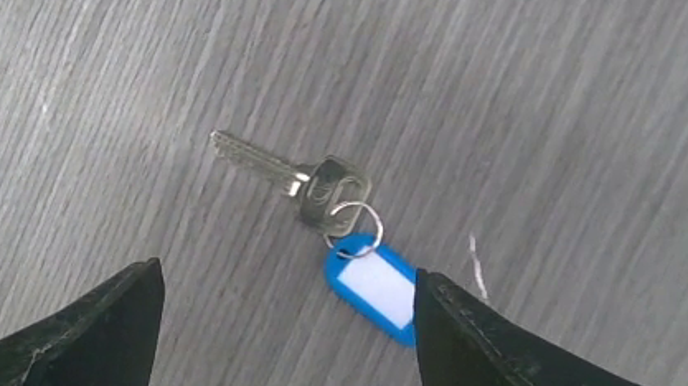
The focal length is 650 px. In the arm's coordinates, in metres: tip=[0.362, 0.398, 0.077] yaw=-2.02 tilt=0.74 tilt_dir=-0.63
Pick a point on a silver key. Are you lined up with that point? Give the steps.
Silver key: at (332, 182)
Spot straight below the gripper: (256, 235)
Gap right in the picture ≈ 0.024 m
Gap up in the picture ≈ 0.017 m
Picture right, in the arm's axes = (cos(yaw), sin(yaw)) = (cos(-2.02), sin(-2.02)) = (-0.434, -0.901)
Picture up, in the arm's axes = (-sin(yaw), cos(yaw)) = (0.901, -0.434)
Move = gap right * picture right + gap up * picture up = 0.024 * (-0.434, -0.901) + 0.017 * (0.901, -0.434) = (0.005, -0.029) m
New position = tip + move = (0.362, 0.398) + (0.005, -0.029) = (0.367, 0.369) m
Length of the move = sqrt(0.005^2 + (-0.029)^2) = 0.029 m
Lined up (within 0.02 m)? 0.029 >= 0.02, so no
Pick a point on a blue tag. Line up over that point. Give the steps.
Blue tag: at (376, 281)
Spot straight below the gripper: (256, 235)
Gap right in the picture ≈ 0.038 m
Gap up in the picture ≈ -0.015 m
Picture right, in the arm's axes = (cos(yaw), sin(yaw)) = (cos(-2.02), sin(-2.02)) = (-0.434, -0.901)
Picture up, in the arm's axes = (-sin(yaw), cos(yaw)) = (0.901, -0.434)
Move = gap right * picture right + gap up * picture up = 0.038 * (-0.434, -0.901) + (-0.015) * (0.901, -0.434) = (-0.030, -0.028) m
New position = tip + move = (0.362, 0.398) + (-0.030, -0.028) = (0.332, 0.370) m
Length of the move = sqrt((-0.030)^2 + (-0.028)^2) = 0.041 m
Lined up before the move (within 0.02 m)? 0.041 >= 0.02, so no
